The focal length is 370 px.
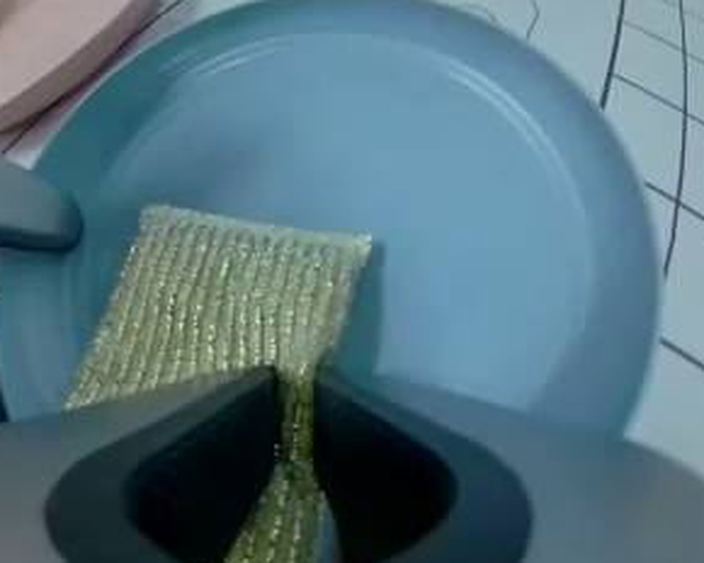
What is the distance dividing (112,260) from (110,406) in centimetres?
8.8

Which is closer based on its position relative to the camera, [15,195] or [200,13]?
[15,195]

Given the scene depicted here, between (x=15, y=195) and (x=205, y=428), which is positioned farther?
(x=15, y=195)

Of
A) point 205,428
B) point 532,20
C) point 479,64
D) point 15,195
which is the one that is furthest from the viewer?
point 532,20

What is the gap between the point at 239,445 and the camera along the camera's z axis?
9.3cm

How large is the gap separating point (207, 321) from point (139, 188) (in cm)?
8.0

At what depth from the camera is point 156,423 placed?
74mm

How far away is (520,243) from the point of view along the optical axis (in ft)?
0.450

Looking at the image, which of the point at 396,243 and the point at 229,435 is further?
the point at 396,243

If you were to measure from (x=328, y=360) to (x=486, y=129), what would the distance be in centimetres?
11.6

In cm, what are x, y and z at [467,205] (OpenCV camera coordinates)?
(4.7, -2.9, 14.4)

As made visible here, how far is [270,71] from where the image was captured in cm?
16.8

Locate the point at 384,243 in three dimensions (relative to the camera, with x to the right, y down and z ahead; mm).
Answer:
(13, -14, 143)

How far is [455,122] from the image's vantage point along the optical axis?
6.00 inches

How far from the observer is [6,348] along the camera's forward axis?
10.3 cm

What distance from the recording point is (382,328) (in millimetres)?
135

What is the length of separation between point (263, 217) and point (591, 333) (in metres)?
0.131

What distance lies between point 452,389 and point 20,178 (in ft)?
0.571

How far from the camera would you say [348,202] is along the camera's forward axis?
0.149 metres

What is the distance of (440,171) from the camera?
150mm

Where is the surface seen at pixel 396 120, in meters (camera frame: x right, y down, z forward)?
(0.022, -0.073, 0.157)

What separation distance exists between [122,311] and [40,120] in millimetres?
173

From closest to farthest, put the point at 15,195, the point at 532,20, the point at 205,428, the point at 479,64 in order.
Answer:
1. the point at 205,428
2. the point at 15,195
3. the point at 479,64
4. the point at 532,20
